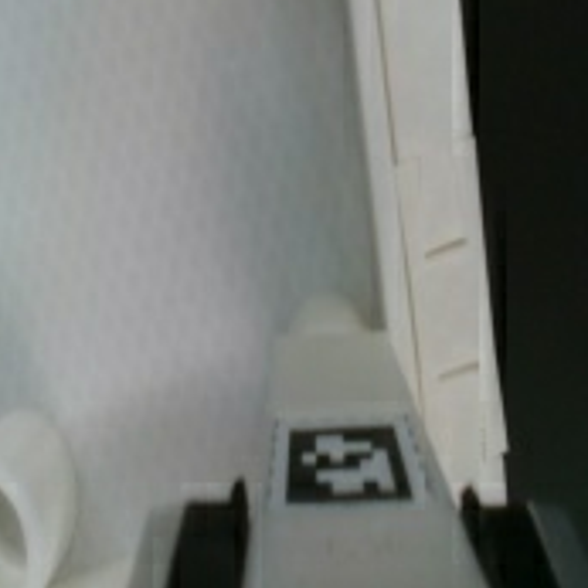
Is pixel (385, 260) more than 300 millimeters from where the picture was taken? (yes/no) No
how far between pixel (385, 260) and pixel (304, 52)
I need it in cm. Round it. About 5 centimeters apart.
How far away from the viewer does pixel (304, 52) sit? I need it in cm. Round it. Pixel (304, 52) sits about 17 centimeters away.
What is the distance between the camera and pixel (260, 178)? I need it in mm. About 171 millimeters.
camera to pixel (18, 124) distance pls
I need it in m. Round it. The depth is 0.17 meters.
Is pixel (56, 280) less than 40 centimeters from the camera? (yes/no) Yes
